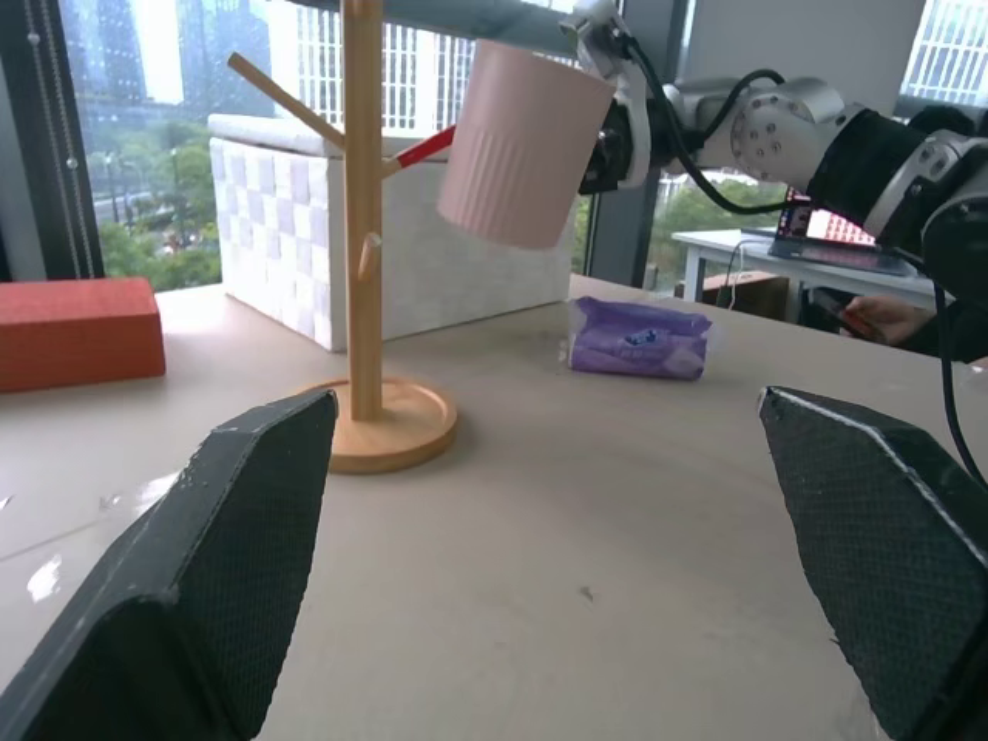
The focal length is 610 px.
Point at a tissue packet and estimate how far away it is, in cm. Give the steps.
Position in the image: (615, 338)
Edge pixels: (569, 333), (706, 343)
Apparent span = √((706 - 569)² + (343 - 333)²) = 137 px
Actual span ≈ 11.5 cm
Depth = focal length × actual span / apparent span = 610 × 11.5 / 137 = 51.2 cm
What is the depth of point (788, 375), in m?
0.551
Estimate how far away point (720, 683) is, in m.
0.231
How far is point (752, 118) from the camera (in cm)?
38.9
